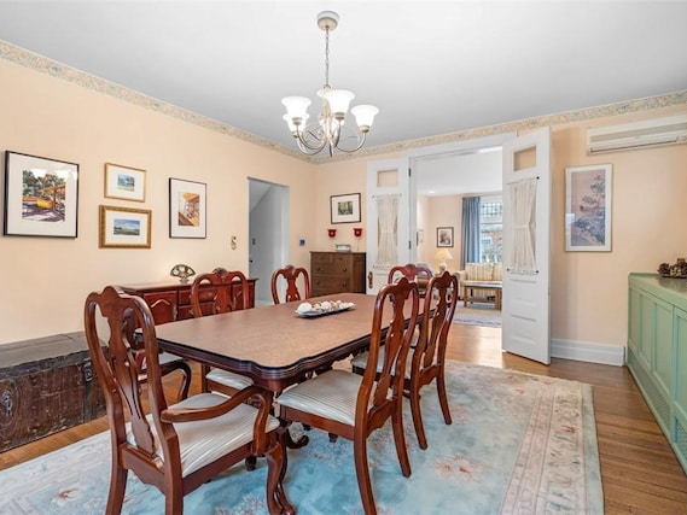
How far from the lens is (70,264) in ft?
9.43

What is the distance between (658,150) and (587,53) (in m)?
1.52

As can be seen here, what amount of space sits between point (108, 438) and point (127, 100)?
8.93ft

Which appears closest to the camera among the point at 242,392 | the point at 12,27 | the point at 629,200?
the point at 242,392

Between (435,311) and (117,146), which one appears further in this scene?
(117,146)

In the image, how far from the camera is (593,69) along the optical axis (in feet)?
9.51

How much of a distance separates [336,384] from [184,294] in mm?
1986

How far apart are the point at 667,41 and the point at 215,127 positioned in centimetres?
388

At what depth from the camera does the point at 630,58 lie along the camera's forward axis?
274 cm

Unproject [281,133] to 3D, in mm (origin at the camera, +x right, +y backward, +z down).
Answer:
(-736, -4391, -1481)

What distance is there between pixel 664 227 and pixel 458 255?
6073 millimetres

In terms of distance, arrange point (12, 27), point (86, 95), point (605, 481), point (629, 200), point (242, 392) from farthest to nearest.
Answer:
point (629, 200) → point (86, 95) → point (12, 27) → point (605, 481) → point (242, 392)

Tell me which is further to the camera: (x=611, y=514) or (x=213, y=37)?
(x=213, y=37)

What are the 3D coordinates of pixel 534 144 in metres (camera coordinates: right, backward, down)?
(1.91, -3.74, -1.14)

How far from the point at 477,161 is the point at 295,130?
15.4ft

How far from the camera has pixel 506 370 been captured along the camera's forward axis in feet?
11.1

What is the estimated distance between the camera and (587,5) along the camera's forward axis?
2.12m

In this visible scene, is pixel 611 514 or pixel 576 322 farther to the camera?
pixel 576 322

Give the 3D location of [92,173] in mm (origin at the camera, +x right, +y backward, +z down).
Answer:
(-2063, -3003, -694)

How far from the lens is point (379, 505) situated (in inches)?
62.9

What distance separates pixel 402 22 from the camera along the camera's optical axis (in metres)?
2.27

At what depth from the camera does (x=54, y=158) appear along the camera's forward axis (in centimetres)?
278

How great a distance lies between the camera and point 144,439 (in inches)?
49.2
